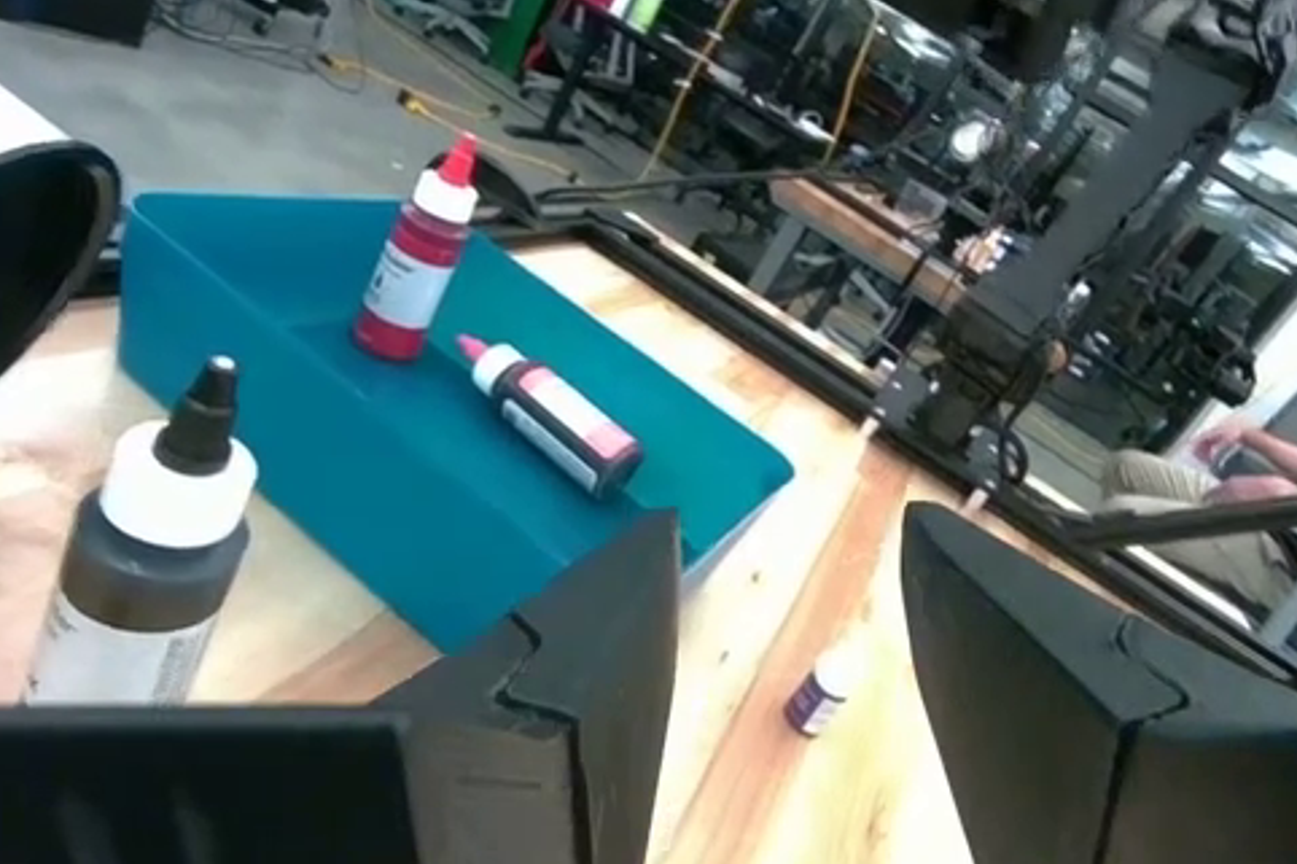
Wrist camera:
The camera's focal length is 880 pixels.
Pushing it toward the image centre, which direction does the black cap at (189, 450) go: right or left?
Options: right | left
right
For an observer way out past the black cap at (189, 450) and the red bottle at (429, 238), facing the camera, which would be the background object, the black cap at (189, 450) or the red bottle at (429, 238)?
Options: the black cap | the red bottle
the black cap
